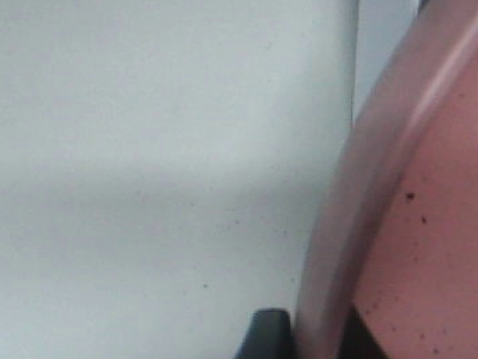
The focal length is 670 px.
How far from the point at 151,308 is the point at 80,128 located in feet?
0.169

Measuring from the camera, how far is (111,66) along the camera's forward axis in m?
0.178

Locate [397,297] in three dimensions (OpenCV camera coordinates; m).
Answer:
(0.029, 0.021, 0.120)

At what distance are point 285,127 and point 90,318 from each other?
0.074 m

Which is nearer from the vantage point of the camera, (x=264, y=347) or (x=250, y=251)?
(x=264, y=347)

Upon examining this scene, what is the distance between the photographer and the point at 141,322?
0.606ft

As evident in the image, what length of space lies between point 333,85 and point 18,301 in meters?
0.103

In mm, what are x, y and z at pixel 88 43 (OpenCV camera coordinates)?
(-38, -35, 176)

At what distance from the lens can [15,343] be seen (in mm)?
176

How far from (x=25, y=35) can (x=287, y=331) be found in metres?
0.107

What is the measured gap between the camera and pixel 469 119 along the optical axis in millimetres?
113

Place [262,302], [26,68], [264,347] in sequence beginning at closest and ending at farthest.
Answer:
1. [264,347]
2. [26,68]
3. [262,302]

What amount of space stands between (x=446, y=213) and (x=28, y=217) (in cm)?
10.5

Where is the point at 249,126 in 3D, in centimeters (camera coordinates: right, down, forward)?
(0.3, -1.5, 19.1)

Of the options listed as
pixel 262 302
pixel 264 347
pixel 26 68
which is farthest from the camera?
pixel 262 302

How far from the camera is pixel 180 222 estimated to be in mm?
185

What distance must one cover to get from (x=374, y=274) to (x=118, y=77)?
94mm

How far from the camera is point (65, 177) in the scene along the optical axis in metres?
0.176

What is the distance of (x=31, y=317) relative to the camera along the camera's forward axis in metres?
0.176

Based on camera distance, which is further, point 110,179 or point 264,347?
point 110,179

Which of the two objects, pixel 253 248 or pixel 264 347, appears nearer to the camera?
pixel 264 347

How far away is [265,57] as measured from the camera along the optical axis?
19.1 centimetres

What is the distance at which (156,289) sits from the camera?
0.185m
